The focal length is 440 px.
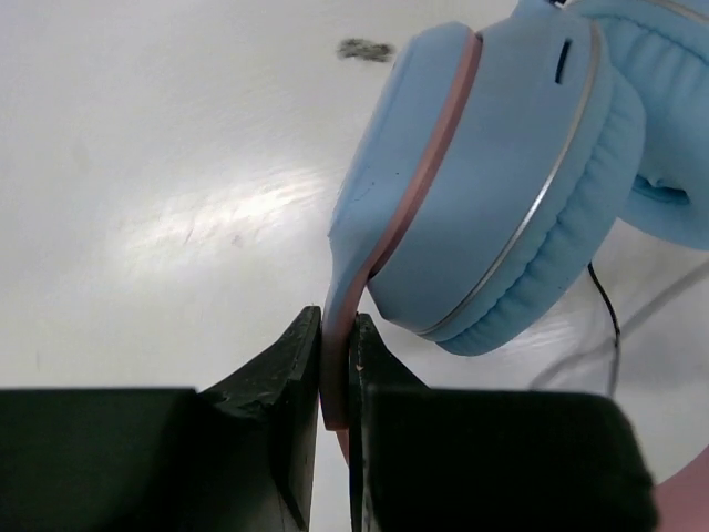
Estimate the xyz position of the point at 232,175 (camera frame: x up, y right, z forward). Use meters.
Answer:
(0.054, -0.070, 0.249)

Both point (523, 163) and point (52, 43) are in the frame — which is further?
point (52, 43)

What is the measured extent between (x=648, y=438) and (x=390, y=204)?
299 mm

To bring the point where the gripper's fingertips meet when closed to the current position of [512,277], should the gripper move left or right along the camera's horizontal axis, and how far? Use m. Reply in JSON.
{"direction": "right", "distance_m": 0.038}

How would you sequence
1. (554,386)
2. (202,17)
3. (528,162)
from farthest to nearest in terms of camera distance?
(554,386) > (202,17) > (528,162)

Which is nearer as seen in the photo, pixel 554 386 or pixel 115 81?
pixel 115 81

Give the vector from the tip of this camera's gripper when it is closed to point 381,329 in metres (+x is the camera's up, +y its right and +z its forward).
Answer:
(-0.020, 0.023, 0.118)

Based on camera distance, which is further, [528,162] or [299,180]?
[299,180]

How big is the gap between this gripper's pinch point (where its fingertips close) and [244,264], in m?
0.127

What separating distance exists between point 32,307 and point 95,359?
0.160 ft

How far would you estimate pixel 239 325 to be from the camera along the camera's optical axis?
0.876 ft

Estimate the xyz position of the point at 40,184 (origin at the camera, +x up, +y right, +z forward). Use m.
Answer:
(0.049, -0.182, 0.249)

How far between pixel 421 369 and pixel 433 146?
212mm

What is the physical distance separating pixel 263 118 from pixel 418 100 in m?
0.177

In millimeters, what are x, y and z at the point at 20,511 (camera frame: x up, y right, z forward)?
(-17, -23, 30)

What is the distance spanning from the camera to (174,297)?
26.3cm

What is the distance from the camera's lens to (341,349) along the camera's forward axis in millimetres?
116

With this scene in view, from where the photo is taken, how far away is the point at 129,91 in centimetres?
23.9

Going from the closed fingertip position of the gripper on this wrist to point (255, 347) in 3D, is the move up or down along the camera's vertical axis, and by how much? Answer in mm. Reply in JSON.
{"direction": "down", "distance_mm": 31}

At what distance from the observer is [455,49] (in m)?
0.084

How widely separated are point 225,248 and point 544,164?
0.212 metres

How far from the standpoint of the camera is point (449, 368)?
27.3cm

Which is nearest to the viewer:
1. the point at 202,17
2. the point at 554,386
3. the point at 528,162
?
the point at 528,162

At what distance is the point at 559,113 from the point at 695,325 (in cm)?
26.8

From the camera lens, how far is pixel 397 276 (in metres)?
0.096

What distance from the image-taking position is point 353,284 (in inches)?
4.14

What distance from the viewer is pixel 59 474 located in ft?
0.101
